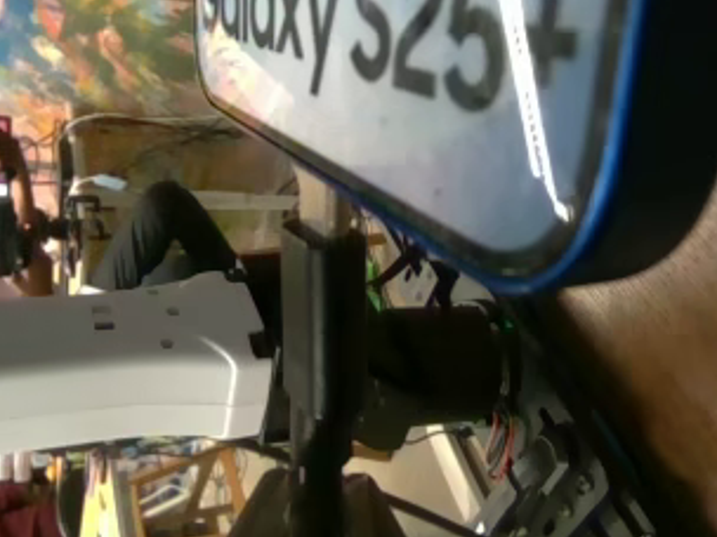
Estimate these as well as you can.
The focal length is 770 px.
depth of the spot at pixel (95, 524)
[a] 3.21 metres
[b] 1.63 metres
[c] 0.42 metres
[d] 0.82 metres
b
Can you tell if the spot at pixel (93, 363) is closer to the camera than the spot at pixel (270, 83)?
[a] Yes
[b] No
b
Can you tell how far the spot at pixel (324, 465) is from the camera?
[a] 0.09 metres
[b] 0.05 metres
[c] 0.06 metres
a
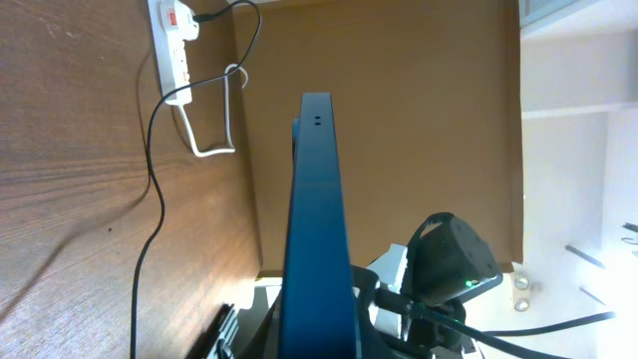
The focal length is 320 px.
depth of the spot at pixel (590, 81)
[a] 1.18 metres
[b] 2.03 metres
b
Can you tell if the spot at pixel (591, 266) is closer to the camera than the spot at pixel (406, 198)?
[a] No
[b] Yes
a
Can you tell how far the spot at pixel (502, 134) is from the camera?
[a] 0.90 metres
[b] 1.37 metres
a
